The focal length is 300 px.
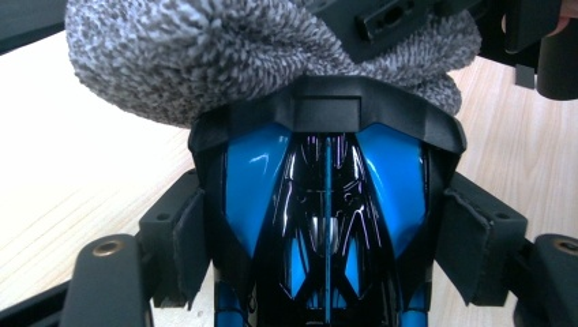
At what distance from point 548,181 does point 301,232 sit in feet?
0.959

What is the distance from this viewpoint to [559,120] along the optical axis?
31.1 centimetres

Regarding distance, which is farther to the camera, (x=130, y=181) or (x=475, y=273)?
(x=130, y=181)

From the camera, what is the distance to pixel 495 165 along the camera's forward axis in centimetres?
26.7

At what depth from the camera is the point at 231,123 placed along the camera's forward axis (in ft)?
0.239

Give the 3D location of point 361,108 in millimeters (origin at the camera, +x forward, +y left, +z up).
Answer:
(70, -17, 13)

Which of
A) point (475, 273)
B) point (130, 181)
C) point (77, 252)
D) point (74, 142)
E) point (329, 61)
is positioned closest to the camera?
point (475, 273)

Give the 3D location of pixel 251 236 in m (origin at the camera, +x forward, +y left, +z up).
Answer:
(0.072, 0.009, -0.018)

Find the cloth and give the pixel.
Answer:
[205, 55]

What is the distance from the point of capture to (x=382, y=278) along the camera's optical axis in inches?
2.83

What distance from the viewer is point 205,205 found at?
0.240 ft

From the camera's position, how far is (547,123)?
307mm

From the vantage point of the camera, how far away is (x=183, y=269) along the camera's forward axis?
63 mm

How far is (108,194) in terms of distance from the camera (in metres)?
0.228

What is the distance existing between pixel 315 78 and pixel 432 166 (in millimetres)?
37

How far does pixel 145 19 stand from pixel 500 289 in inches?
3.74

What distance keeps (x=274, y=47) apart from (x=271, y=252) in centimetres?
5.4

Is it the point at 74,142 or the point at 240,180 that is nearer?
the point at 240,180
